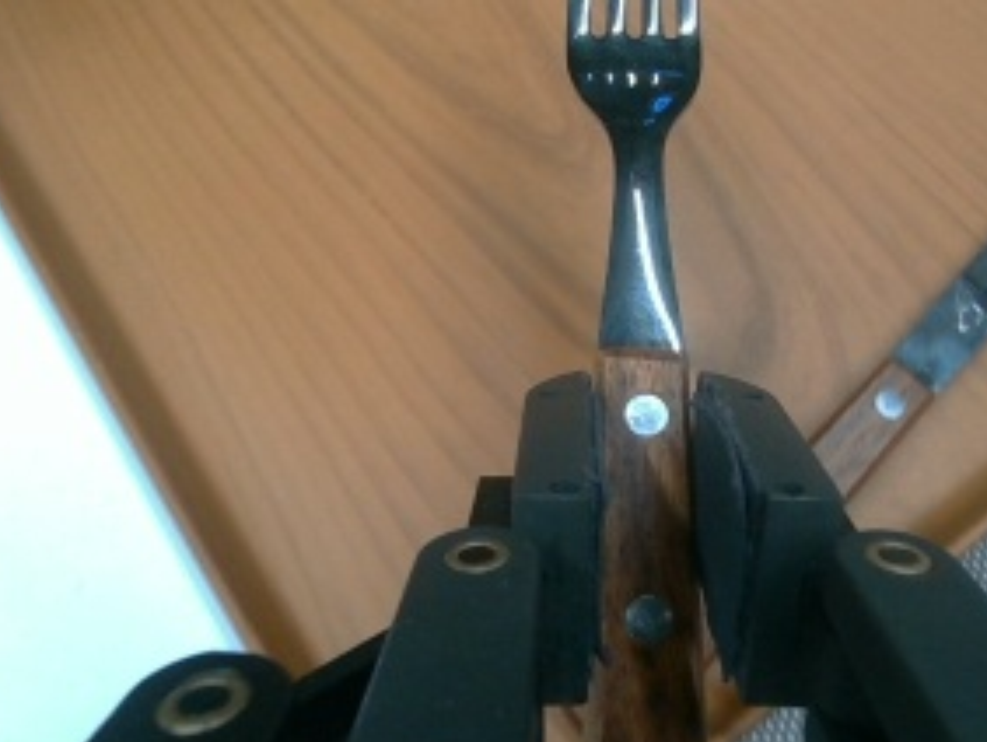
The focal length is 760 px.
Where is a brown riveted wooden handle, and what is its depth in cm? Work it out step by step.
Position in the image: (890, 400)
Edge pixels: (845, 404), (889, 444)
Size in the image = √((889 − 845)² + (444 − 404)²) = 59 px
Actual size ≈ 1.2 cm
Depth = focal length × actual size ÷ size in the image = 760 × 1.2 ÷ 59 = 15.5 cm
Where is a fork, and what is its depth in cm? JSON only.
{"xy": [631, 71], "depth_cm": 11.8}
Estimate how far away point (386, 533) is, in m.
0.157
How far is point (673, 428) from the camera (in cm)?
10.0
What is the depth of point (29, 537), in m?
0.159
